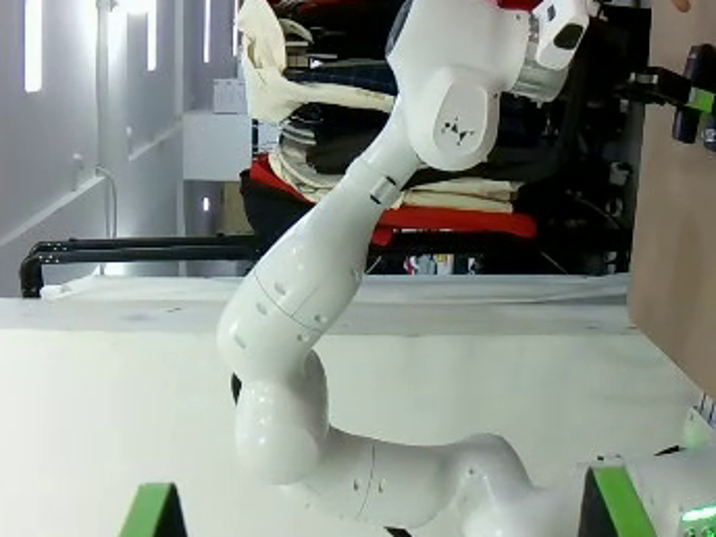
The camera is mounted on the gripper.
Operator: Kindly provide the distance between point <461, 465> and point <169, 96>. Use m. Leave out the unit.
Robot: 5.1
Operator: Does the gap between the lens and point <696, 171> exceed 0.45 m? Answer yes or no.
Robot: yes
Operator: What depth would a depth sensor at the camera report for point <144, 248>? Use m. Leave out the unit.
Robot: 2.1
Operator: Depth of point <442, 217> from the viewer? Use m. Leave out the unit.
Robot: 2.2
